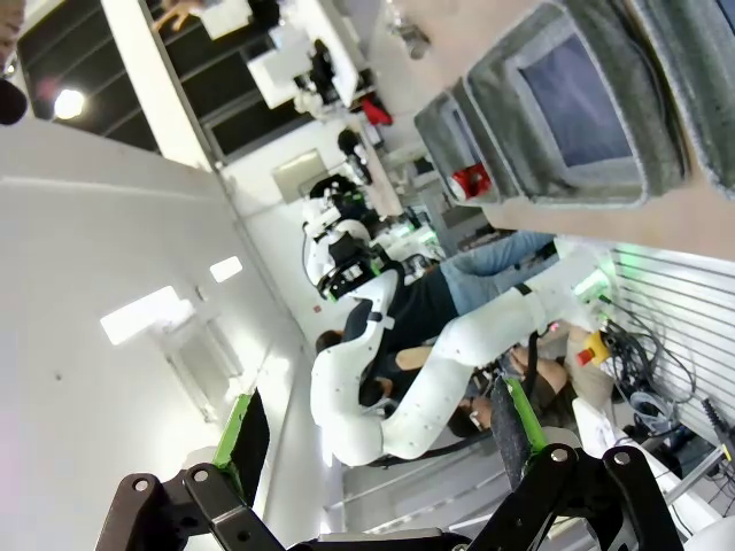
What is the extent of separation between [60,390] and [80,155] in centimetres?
194.8

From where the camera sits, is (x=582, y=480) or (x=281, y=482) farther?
(x=281, y=482)

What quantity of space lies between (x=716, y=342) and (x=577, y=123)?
44.7cm

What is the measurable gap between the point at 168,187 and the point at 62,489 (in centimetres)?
341.0

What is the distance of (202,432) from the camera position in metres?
2.52

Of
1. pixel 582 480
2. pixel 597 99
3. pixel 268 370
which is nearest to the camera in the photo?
pixel 582 480

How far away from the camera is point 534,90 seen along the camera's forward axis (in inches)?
20.40

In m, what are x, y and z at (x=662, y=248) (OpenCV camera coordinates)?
(0.371, -0.048, 0.429)

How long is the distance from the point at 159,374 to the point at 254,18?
5.67 metres

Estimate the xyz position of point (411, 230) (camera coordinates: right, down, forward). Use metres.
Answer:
(0.312, -0.363, 2.670)

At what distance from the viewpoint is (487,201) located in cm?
73.0

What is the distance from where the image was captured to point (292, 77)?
475.4 cm

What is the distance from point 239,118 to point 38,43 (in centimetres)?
373.8

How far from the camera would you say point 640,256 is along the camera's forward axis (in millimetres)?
680

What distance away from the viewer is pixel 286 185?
19.747 ft

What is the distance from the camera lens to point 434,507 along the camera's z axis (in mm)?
3339

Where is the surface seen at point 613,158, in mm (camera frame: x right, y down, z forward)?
(310, -158, 440)

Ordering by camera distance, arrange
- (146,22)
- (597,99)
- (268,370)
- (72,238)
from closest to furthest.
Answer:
(597,99) → (72,238) → (268,370) → (146,22)

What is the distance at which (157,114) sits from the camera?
5143mm

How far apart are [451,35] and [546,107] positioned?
0.894 feet

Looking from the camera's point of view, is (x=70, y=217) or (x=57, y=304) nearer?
(x=57, y=304)

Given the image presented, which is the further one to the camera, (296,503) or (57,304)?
(296,503)

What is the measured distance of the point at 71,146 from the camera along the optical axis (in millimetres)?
2509
